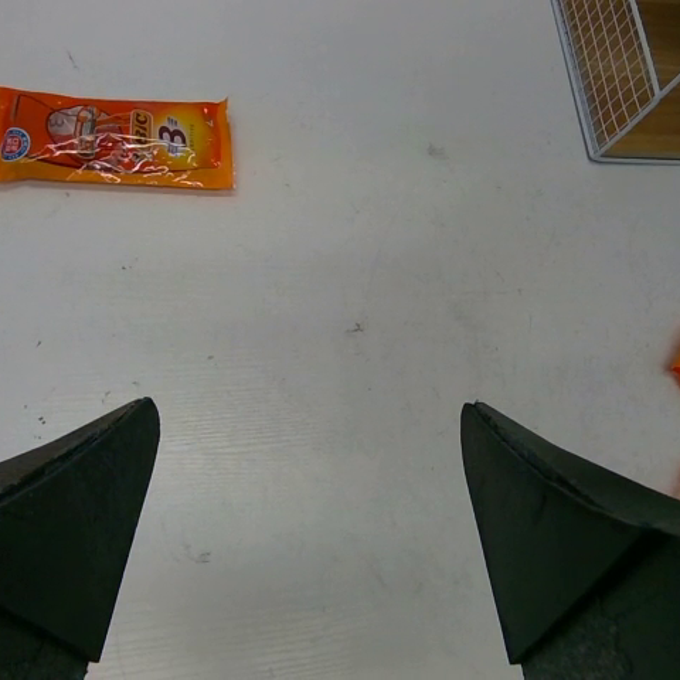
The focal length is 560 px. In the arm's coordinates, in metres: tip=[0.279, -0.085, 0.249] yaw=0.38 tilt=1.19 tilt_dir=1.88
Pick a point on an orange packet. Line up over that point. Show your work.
Orange packet: at (13, 135)
Going straight down, the gripper lands at: (260, 474)
Gap right in the picture ≈ -0.180 m
Gap up in the picture ≈ 0.218 m
Picture right, in the arm's axes = (cos(yaw), sin(yaw)) = (cos(0.38), sin(0.38)) = (0.929, 0.371)
Picture up, in the arm's axes = (-sin(yaw), cos(yaw)) = (-0.371, 0.929)
Move = gap right · picture right + gap up · picture up = -0.180 · (0.929, 0.371) + 0.218 · (-0.371, 0.929) = (-0.248, 0.136) m
Target = tip + move = (0.279, -0.085) + (-0.248, 0.136) = (0.031, 0.051) m
Distance to move = √((-0.248)² + 0.136²) = 0.283 m
Lined up to begin with (within 0.02 m)? 0.283 ≥ 0.02, so no
